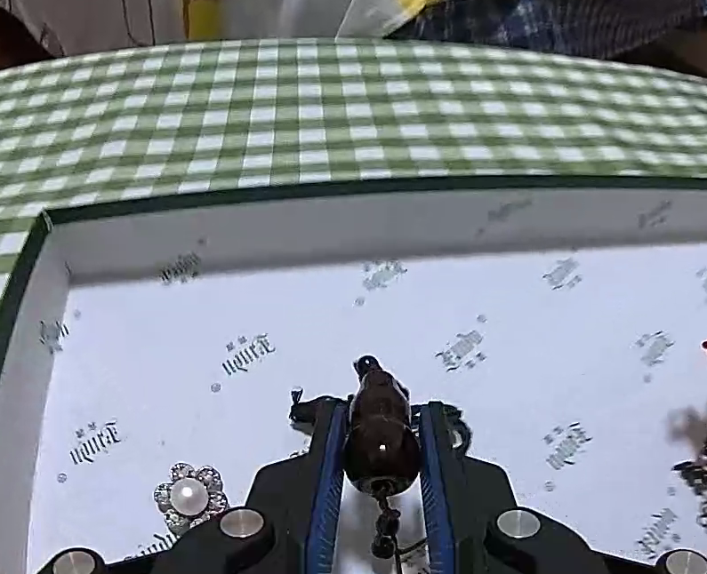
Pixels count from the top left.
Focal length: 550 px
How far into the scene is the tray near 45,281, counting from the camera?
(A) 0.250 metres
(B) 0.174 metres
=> B
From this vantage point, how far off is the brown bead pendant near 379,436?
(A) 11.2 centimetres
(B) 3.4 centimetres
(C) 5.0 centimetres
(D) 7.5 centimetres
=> A
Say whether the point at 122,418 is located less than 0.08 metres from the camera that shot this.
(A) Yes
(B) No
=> B
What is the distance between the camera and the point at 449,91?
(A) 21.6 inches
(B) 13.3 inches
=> B
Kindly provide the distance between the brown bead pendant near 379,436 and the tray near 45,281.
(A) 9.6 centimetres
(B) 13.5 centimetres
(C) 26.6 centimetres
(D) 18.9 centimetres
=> B
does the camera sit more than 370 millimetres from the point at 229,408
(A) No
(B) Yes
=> A
